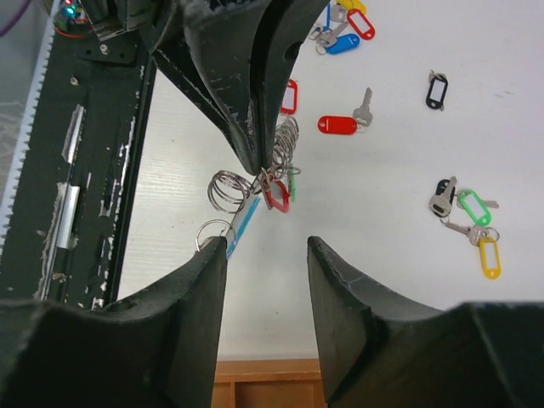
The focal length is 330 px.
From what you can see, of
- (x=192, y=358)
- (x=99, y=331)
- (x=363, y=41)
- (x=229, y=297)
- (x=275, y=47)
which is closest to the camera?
(x=99, y=331)

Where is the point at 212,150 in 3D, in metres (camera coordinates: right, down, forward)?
(-0.070, -0.065, 0.393)

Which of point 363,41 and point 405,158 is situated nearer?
point 405,158

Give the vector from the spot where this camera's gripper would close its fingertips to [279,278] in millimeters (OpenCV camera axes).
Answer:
(10, 64, 218)

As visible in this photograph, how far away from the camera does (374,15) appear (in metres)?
0.45

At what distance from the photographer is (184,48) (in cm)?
13.8

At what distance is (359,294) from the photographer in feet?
0.27

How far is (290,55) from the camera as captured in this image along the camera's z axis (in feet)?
0.40

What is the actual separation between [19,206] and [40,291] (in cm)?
9.7

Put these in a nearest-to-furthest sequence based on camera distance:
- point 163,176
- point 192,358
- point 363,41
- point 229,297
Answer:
1. point 192,358
2. point 229,297
3. point 163,176
4. point 363,41

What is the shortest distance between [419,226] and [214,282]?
1.111ft

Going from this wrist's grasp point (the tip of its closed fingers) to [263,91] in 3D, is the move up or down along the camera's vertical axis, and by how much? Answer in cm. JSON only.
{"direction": "up", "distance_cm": 6.1}

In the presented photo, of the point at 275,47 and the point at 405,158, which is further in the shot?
the point at 405,158

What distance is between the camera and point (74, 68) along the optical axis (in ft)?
1.31

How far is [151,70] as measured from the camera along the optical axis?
40.9 cm

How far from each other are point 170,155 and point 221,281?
0.949ft

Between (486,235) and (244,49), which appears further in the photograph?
(486,235)

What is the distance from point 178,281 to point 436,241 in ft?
1.21

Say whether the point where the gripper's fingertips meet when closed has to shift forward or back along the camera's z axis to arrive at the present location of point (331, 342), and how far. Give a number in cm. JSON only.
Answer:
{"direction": "back", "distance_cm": 5.4}

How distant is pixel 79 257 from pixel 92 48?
0.25m

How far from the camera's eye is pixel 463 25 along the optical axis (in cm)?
45.3

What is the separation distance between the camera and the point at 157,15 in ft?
0.33

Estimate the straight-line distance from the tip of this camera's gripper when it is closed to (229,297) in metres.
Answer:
0.23

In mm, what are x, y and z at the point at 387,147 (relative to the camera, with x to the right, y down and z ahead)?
(142, -71, 408)

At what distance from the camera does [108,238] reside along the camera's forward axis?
0.36 meters

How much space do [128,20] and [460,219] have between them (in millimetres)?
408

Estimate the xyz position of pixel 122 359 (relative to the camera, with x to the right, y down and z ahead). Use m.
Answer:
(-0.023, 0.024, 0.050)
